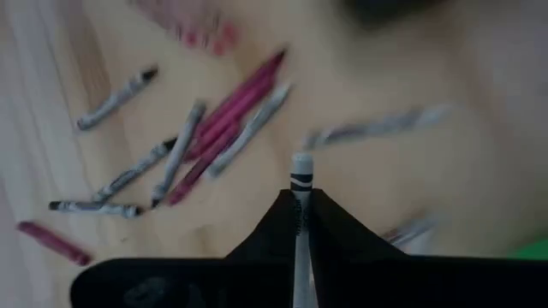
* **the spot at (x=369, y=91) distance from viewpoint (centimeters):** 18.5
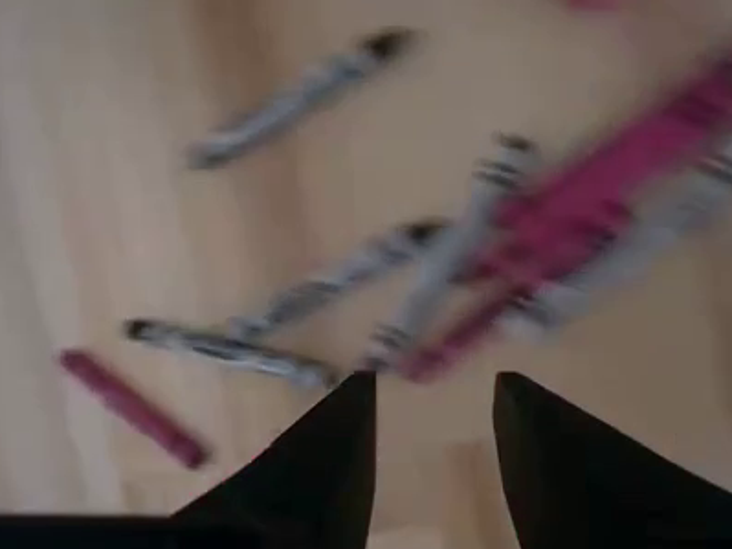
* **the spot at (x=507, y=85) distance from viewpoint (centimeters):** 17.7
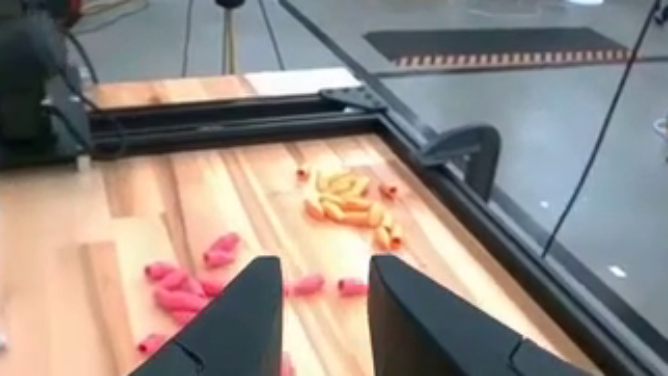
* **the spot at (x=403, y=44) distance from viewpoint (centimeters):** 346.4
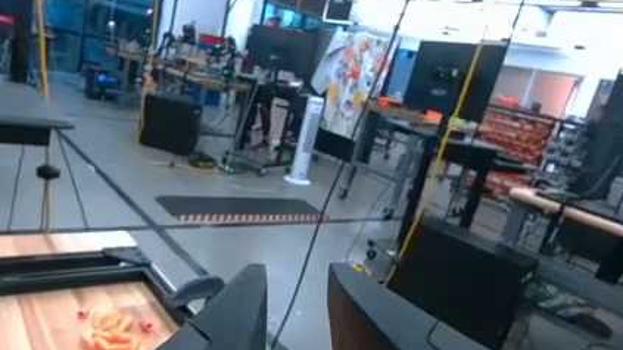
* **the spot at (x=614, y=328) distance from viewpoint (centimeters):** 279.3
